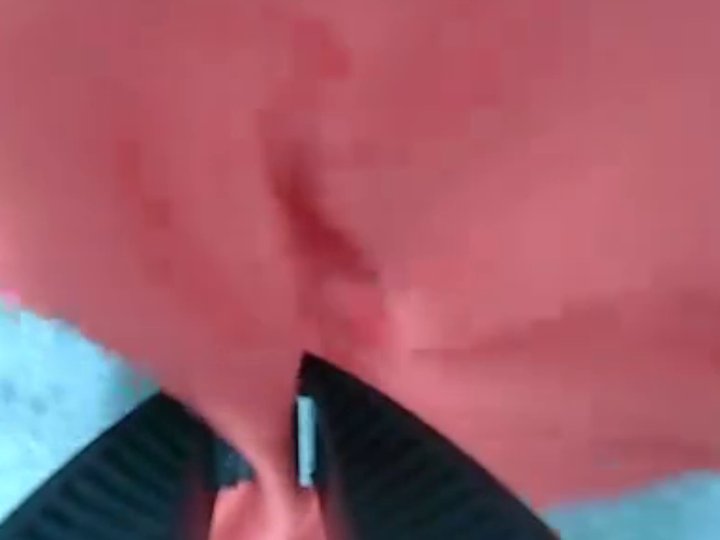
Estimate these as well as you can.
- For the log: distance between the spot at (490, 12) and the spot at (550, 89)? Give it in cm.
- 1.5 cm.
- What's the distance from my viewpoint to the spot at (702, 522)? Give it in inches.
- 7.9 in.
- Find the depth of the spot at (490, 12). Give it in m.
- 0.115 m.
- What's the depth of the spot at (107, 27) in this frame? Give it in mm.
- 109 mm.
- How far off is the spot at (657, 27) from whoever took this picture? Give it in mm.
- 119 mm.
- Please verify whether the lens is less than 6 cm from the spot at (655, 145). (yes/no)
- No.
